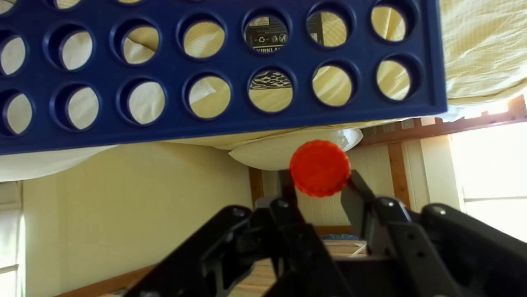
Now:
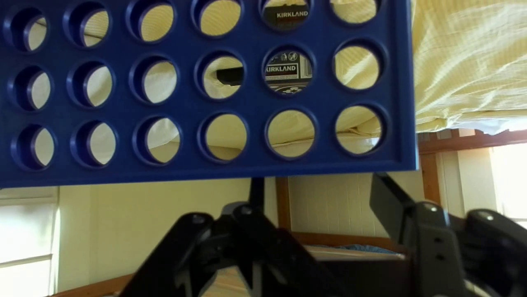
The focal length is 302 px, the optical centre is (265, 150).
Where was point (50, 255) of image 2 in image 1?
[15, 265]
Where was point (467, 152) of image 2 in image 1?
[429, 140]
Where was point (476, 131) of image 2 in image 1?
[436, 119]
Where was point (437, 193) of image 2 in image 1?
[404, 181]
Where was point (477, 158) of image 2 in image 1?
[438, 146]
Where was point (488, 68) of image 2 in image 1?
[452, 54]
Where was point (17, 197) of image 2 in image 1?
out of view
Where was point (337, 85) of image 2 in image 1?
[372, 36]
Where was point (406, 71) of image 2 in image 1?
[433, 21]
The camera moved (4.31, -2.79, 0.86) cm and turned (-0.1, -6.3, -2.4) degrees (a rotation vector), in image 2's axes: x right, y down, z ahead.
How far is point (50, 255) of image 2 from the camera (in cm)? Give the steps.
Same point in image 1: (15, 265)
Lens distortion: small
Corrected for the turn = (15, 265) rotated by (0.1, 6.3, 2.4) degrees = (63, 246)
Disparity in x = 63 − 50 = 13 px
Pixels from centre = 63 − 265 = -202 px
Depth = (focal length × move right − pixels from centre × move ahead) / disparity = (302 × 4.31 − (-202) × 0.86) / 13 = (1301.62 − (-173.72)) / 13 = 1475.34 / 13 = 113.5 cm
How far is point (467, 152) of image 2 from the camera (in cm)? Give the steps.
Same point in image 1: (429, 140)
Lens distortion: small
Corrected for the turn = (429, 140) rotated by (0.1, 6.3, 2.4) degrees = (475, 147)
Disparity in x = 475 − 467 = 8 px, too small to triangulate
Depth ≈ 140.8 cm
